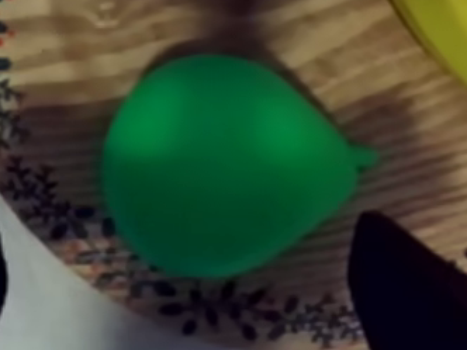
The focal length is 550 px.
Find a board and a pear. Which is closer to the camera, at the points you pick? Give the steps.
Board: pixel (49, 30), depth ≈ 18.2 cm
Pear: pixel (217, 163), depth ≈ 13.9 cm
Depths: 13.9 < 18.2
Closer: pear
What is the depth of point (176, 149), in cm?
13.9
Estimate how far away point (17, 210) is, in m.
0.187
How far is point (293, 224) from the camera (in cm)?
14.8
